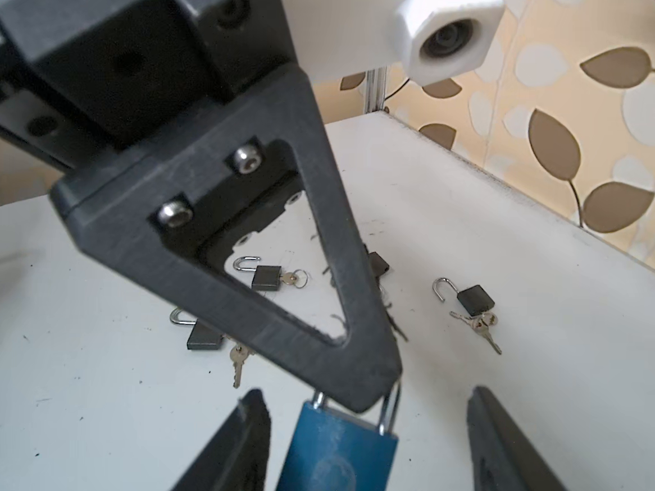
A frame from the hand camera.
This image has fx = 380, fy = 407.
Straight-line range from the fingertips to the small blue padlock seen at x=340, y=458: 1.2cm.
